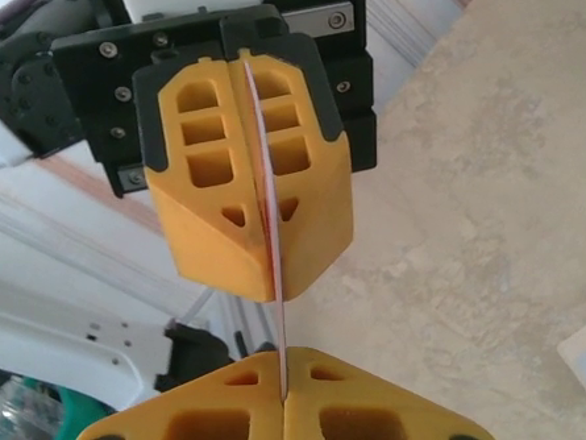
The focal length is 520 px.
In this image, the depth of the surface at [336, 24] is roughly 17.2 centimeters.
The picture puts the surface at [179, 356] at a depth of 46.3 centimeters.
Along the camera's viewing axis, the surface at [283, 239] is 11.3 centimeters out.
Seen from the camera, the surface at [9, 389] lies at a depth of 60.8 centimeters.
Given the surface at [423, 181] and the surface at [556, 301], the farther one from the lens is the surface at [423, 181].
The surface at [354, 16] lies at roughly 17.2 centimeters from the camera.
